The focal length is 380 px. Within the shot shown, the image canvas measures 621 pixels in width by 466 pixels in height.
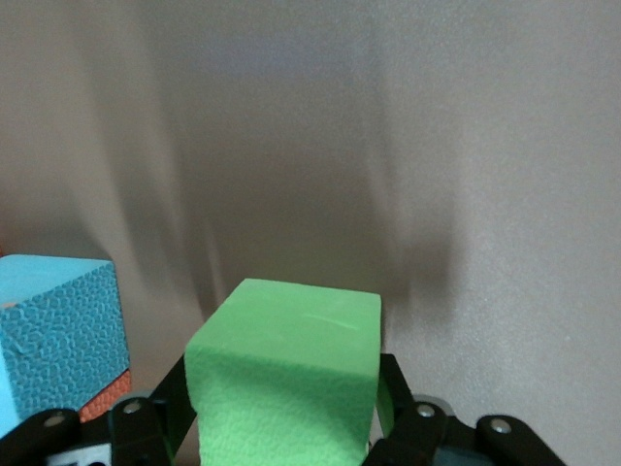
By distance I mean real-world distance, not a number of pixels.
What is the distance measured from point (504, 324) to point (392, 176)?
75 mm

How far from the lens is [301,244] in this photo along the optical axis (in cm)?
16.0

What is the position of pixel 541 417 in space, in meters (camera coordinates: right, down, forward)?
(0.097, 0.076, 0.158)

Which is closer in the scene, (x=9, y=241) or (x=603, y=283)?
(x=603, y=283)

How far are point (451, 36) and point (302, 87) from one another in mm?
56

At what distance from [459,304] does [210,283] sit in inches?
4.31

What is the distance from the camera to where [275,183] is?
0.156 meters

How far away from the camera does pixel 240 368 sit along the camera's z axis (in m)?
0.116

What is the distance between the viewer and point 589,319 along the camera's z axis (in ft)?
0.472

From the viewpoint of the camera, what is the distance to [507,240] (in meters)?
0.143

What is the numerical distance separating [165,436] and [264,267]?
75 millimetres

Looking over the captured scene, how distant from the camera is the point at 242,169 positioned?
157 millimetres

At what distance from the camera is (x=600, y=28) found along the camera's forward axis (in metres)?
0.121

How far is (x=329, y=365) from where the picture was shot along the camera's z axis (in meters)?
0.113

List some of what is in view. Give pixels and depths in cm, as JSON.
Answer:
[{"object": "green block", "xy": [286, 369], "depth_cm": 11.3}]

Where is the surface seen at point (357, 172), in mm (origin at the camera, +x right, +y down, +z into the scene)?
(17, -25, 148)

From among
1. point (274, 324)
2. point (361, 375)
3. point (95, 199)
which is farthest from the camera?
point (95, 199)

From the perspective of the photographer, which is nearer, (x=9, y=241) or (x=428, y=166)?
(x=428, y=166)
